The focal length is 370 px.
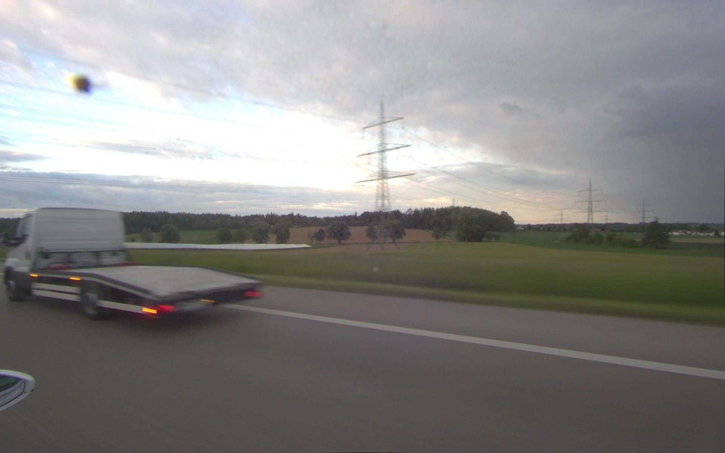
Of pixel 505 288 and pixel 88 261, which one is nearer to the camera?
pixel 88 261

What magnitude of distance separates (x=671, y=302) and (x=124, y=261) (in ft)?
40.8

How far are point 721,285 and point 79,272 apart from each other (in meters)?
13.4

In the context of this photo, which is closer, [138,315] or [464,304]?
[138,315]

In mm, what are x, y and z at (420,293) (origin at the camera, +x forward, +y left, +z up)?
(9375, -1465, -1463)

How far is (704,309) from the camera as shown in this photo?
7.35 m

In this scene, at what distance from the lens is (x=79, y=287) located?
7708 mm

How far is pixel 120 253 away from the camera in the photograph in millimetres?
8594

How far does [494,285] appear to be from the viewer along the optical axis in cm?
1026

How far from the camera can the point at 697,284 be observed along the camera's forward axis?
27.1ft

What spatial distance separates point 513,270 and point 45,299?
38.0 feet

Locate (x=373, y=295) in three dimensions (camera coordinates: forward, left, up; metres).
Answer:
(9.74, -0.28, -1.55)

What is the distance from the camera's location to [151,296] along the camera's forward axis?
6386mm

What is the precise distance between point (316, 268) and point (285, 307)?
6011 millimetres

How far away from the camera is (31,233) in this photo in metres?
8.08

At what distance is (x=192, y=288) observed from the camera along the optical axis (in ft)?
18.5

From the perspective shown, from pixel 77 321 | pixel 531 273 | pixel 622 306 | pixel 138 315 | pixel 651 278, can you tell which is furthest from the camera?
pixel 531 273

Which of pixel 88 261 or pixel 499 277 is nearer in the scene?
pixel 88 261

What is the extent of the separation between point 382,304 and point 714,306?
6.93 metres

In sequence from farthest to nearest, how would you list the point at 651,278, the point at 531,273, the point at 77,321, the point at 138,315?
1. the point at 531,273
2. the point at 651,278
3. the point at 77,321
4. the point at 138,315

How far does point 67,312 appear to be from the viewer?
7436mm

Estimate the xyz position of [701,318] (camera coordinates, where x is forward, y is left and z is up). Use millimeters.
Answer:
(6555, -5983, -1445)

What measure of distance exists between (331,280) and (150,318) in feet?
19.1
